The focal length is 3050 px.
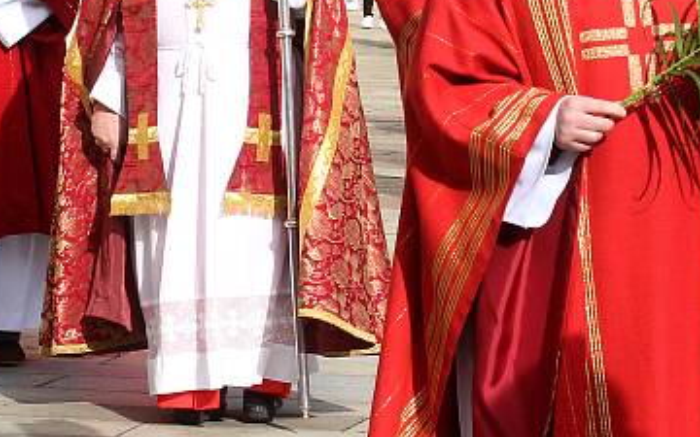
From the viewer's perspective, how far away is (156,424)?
8938 mm

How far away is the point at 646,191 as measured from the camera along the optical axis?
5.64 metres

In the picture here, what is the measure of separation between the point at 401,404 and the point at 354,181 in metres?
2.99

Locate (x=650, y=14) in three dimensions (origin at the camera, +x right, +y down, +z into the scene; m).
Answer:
(0.56, -0.38, 5.70)

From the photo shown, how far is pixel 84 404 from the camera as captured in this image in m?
9.27

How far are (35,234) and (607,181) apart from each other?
15.2 feet

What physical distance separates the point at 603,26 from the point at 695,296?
1.73 ft

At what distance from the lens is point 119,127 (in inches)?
350

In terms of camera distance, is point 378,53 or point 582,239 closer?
point 582,239

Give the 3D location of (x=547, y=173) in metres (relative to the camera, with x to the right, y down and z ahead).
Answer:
(0.36, -0.08, 5.62)

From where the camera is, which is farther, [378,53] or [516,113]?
[378,53]

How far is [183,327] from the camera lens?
28.9ft

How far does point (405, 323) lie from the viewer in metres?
5.93

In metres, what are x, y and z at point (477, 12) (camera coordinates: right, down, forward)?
(0.24, -0.39, 5.73)

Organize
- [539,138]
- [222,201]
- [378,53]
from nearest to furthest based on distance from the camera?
1. [539,138]
2. [222,201]
3. [378,53]

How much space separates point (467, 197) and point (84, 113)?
11.4 feet

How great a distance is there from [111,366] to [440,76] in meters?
4.55

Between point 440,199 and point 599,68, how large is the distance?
1.30 ft

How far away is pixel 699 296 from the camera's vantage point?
5.66 m

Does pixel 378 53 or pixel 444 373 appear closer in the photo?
pixel 444 373

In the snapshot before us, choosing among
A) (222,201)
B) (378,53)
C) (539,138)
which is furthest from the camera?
(378,53)

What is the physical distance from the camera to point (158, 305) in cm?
881

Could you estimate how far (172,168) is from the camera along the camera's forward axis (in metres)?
8.81
